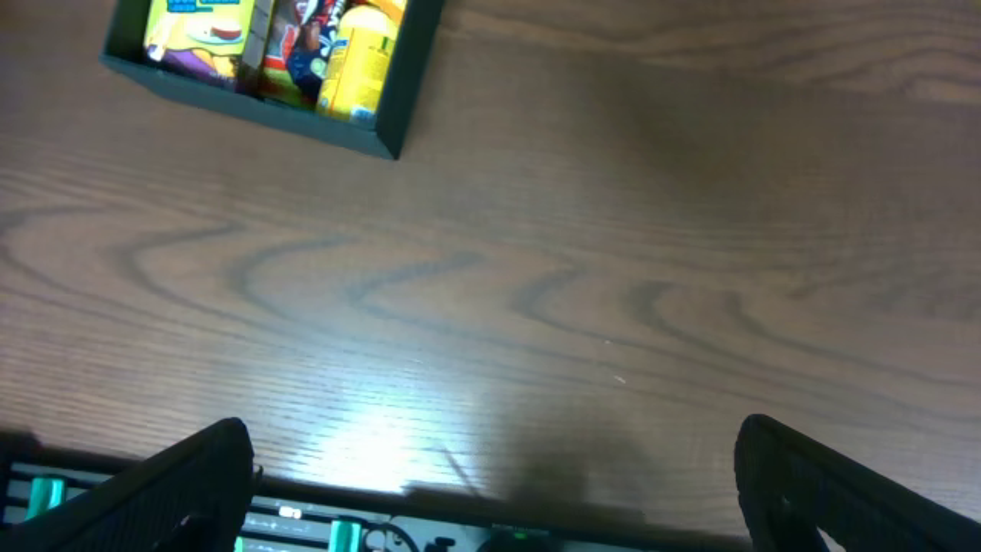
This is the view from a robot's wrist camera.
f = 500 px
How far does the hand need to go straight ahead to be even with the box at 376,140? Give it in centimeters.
That'd be 29 cm.

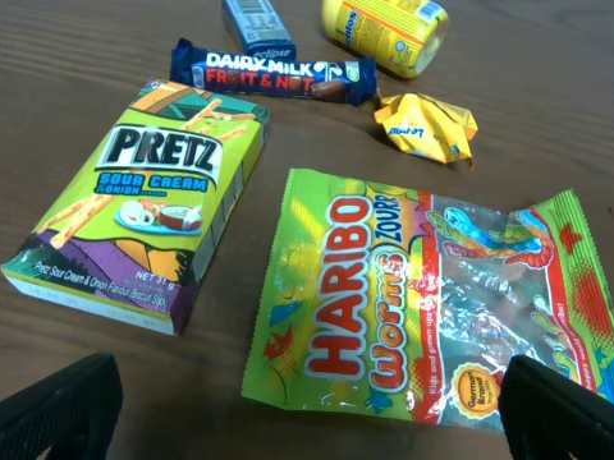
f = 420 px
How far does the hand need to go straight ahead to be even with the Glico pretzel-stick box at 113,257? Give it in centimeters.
That'd be 9 cm.

